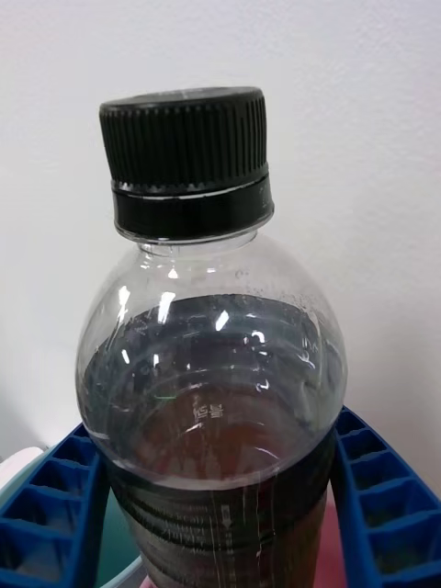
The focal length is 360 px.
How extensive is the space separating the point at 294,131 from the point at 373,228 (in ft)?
0.34

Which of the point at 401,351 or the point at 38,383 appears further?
the point at 38,383

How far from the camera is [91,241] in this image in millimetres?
400

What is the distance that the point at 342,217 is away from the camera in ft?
1.02

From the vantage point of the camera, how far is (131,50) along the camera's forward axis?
298 millimetres

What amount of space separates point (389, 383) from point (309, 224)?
0.19m

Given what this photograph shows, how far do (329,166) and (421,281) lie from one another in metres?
0.13

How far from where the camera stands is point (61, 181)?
0.38 meters

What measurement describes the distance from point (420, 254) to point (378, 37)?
167 millimetres

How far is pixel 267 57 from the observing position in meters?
0.27

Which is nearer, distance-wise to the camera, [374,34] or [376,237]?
[374,34]

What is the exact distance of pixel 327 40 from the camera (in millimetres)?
259

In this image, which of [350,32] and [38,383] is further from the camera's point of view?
[38,383]

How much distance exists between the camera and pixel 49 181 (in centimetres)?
38.1

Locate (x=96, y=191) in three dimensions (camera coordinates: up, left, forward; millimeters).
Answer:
(108, 122, 368)

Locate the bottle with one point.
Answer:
(211,368)

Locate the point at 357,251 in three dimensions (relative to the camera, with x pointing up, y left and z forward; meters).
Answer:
(0.041, -0.125, 0.321)

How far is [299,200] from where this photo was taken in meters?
0.32
